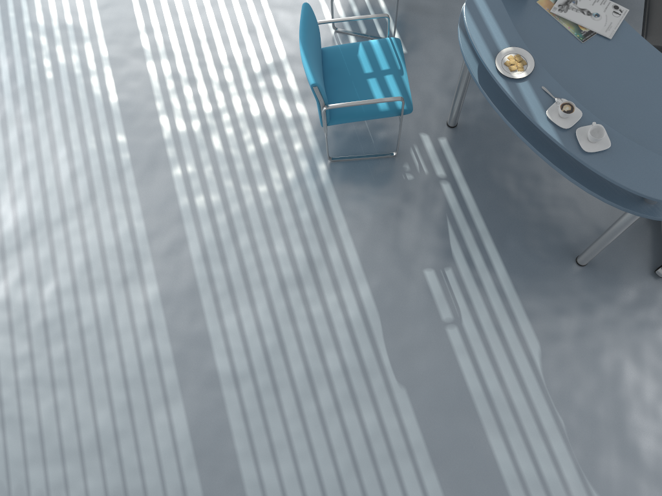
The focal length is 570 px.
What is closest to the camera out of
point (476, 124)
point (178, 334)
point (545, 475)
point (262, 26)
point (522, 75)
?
point (522, 75)

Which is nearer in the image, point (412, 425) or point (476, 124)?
point (412, 425)

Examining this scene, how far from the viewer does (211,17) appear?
12.1 ft

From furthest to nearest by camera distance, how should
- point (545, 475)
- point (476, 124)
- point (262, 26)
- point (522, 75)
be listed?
point (262, 26), point (476, 124), point (545, 475), point (522, 75)

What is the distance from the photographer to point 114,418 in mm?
2825

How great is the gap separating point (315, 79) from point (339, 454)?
5.78 feet

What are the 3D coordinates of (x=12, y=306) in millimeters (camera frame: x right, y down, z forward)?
(-1697, 312, 3056)

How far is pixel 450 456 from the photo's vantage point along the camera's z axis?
2698 mm

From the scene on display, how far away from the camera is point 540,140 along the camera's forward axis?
7.93 ft

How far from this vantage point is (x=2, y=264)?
3.14 m

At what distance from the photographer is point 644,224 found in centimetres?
307

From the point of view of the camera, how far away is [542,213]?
3115 mm

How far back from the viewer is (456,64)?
3485mm

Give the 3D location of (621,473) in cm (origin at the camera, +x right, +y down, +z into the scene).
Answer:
(134, 104, 264)

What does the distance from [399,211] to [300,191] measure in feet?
1.85

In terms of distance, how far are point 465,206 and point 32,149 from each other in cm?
255

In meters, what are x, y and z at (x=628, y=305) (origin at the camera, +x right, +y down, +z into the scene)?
(1.51, 0.29, 2.92)

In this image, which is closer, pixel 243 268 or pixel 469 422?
pixel 469 422

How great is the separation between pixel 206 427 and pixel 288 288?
2.62 feet

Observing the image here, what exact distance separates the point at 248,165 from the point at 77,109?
115cm

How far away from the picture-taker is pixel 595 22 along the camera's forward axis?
2.61 meters

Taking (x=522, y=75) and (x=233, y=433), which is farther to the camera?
(x=233, y=433)

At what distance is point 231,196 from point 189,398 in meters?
1.12
